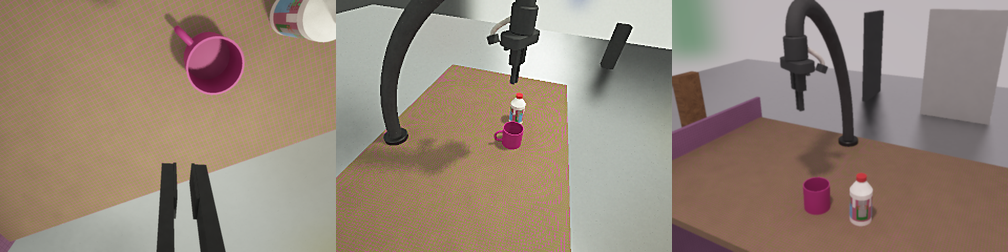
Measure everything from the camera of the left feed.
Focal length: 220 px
Can you tell me whether the bottle at (305,19) or the mug at (211,61) is closer to the camera?
A: the bottle
B: the mug
A: the bottle
Can you tell me whether the surface at (82,86) or the surface at (100,247) is closer to the camera?
A: the surface at (100,247)
B: the surface at (82,86)
B: the surface at (82,86)
Can you tell me whether the surface at (129,4) or the surface at (146,241) is closer to the camera?
A: the surface at (129,4)
B: the surface at (146,241)
A: the surface at (129,4)
Can you tell me whether the surface at (269,244) or the surface at (278,73) is closer to the camera?
A: the surface at (278,73)
B: the surface at (269,244)
A: the surface at (278,73)
depth of the surface at (60,175)
A: 20.7 in
B: 13.5 in
A: 20.7 in
Calculate the distance from the mug at (211,61) to the surface at (269,244).
A: 117.5 in
B: 328.4 in
C: 196.4 in
D: 70.3 in
D: 70.3 in
